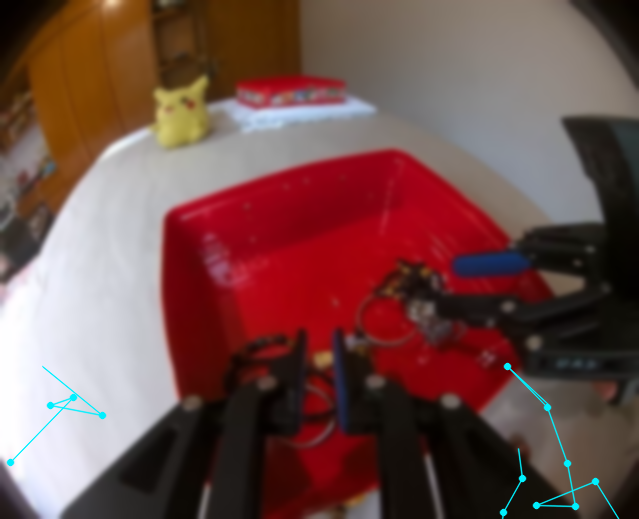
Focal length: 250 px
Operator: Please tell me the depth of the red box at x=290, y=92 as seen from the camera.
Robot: 18.4 in
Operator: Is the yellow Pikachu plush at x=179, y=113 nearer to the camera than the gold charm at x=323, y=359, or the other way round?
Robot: the gold charm
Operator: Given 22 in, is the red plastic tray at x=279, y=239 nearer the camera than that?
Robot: yes
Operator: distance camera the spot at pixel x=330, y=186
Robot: 9.4 in
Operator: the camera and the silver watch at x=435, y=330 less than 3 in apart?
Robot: no
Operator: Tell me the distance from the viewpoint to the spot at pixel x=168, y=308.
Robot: 4.9 in
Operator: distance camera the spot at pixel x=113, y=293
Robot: 7.8 in
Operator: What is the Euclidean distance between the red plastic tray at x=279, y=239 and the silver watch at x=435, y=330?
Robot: 6.6 in
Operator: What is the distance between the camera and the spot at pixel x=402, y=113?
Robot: 45.0 in
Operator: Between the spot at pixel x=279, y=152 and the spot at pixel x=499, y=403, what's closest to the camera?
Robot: the spot at pixel x=499, y=403
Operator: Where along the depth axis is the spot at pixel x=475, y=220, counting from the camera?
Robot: 7.2 in
